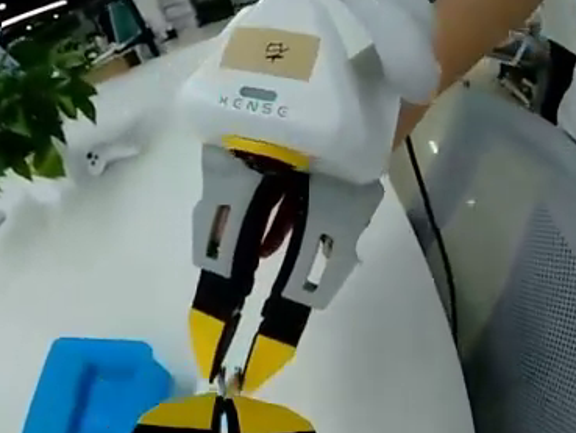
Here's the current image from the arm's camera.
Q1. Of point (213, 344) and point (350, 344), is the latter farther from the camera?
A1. Yep

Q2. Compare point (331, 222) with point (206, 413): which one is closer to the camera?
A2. point (206, 413)

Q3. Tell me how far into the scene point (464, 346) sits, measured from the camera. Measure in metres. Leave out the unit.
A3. 0.24

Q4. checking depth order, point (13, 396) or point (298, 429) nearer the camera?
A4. point (298, 429)

